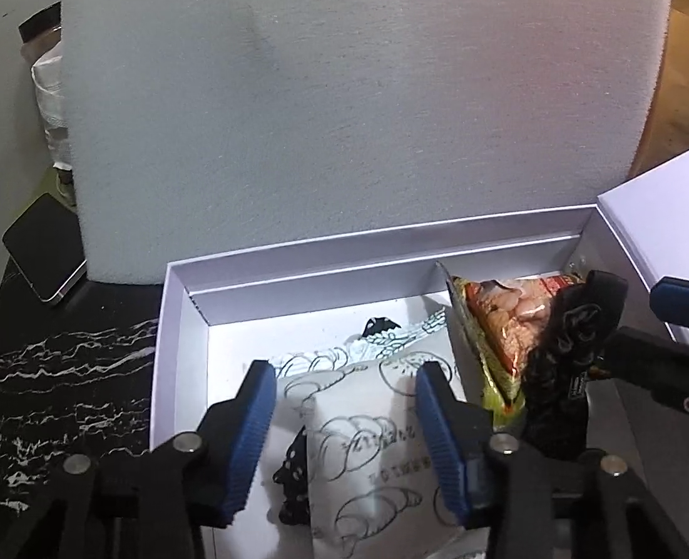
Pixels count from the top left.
1. Tell me if the white box at pixel (185, 297) is beyond 30cm from the camera. Yes or no?
no
2. Depth reading at the surface at (564, 105) in centimetres?
12.4cm
3. Please identify which of the surface at (576, 267) and the surface at (559, 159) is nearest the camera.
the surface at (559, 159)
